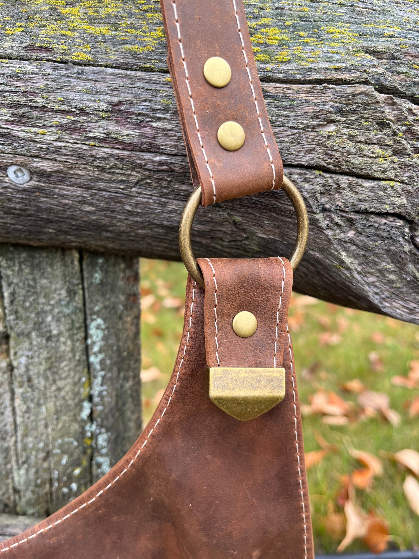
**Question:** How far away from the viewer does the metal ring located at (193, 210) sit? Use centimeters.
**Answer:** 25.7 cm or so.

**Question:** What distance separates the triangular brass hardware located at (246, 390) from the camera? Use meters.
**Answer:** Estimated at 0.255 m.

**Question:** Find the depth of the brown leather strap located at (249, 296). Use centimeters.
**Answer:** The brown leather strap located at (249, 296) sits about 26.0 cm away.

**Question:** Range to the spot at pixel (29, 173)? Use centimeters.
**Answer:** Its depth is about 27.9 cm.

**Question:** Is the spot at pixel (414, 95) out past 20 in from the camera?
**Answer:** no

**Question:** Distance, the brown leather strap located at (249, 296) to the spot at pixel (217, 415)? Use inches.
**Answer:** About 1.9 in, straight-line.

